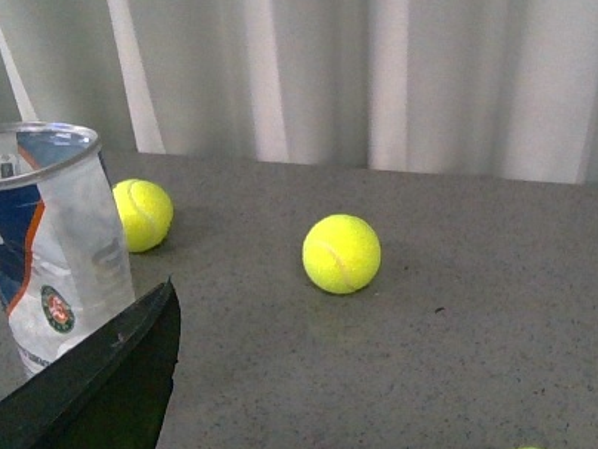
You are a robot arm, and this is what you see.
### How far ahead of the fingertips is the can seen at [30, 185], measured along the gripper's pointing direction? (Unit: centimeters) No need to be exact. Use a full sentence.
Counting only the direction the gripper points, the can seen at [30, 185] is ahead of the jaw tips by 19 cm.

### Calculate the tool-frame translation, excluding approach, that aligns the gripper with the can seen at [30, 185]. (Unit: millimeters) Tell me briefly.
You'd move 189 mm left and 93 mm down.

